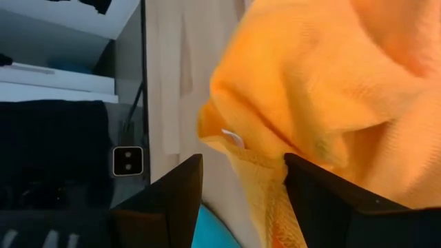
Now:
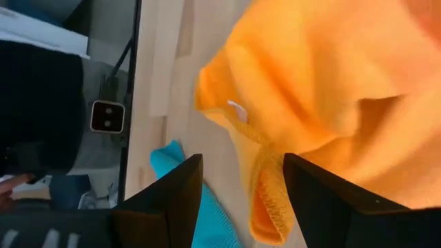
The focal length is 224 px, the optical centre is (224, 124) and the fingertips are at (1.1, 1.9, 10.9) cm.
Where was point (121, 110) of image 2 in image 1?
[140, 152]
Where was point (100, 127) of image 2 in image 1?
[122, 172]
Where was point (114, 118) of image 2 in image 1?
[134, 160]
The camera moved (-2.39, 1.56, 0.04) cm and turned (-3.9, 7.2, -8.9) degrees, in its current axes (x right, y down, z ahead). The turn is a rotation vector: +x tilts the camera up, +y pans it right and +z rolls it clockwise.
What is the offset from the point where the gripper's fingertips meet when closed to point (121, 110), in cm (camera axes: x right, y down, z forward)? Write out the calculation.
Same point in image 1: (140, 152)
Lens distortion: small
Without the rotation = (140, 152) rotated by (3.9, -7.2, 8.9) degrees = (104, 122)
Disparity in x = 104 - 121 = -17 px
Pixels from centre = 104 - 224 = -120 px
Depth = (focal length * move right - pixels from centre * move ahead) / disparity = (224 * (-2.39) - (-120) * 0.04) / (-17) = (-535.36 - (-4.8)) / (-17) = -530.56 / (-17) = 31.2 cm
Right of the camera = (x - centre x) * depth / focal length = (121 - 224) * 31.2 / 224 = -14.3 cm
Down from the camera = (y - centre y) * depth / focal length = (110 - 124) * 31.2 / 224 = -1.9 cm
Offset = (right, down, depth) - fingertips = (-14.3, -1.9, 31.2) - (1.1, 1.9, 10.9) = (-15.4, -3.8, 20.3) cm
Between the fingers? no
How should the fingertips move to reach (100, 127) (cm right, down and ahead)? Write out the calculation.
Same point in image 1: (122, 172)
Lens distortion: small
Without the rotation = (122, 172) rotated by (3.9, -7.2, 8.9) degrees = (82, 140)
Disparity in x = 82 - 100 = -18 px
Pixels from centre = 82 - 224 = -142 px
Depth = (focal length * move right - pixels from centre * move ahead) / disparity = (224 * (-2.39) - (-142) * 0.04) / (-18) = (-535.36 - (-5.68)) / (-18) = -529.68 / (-18) = 29.4 cm
Right of the camera = (x - centre x) * depth / focal length = (100 - 224) * 29.4 / 224 = -16.3 cm
Down from the camera = (y - centre y) * depth / focal length = (127 - 124) * 29.4 / 224 = 0.4 cm
Offset = (right, down, depth) - fingertips = (-16.3, 0.4, 29.4) - (1.1, 1.9, 10.9) = (-17.4, -1.5, 18.5) cm
Between the fingers? no
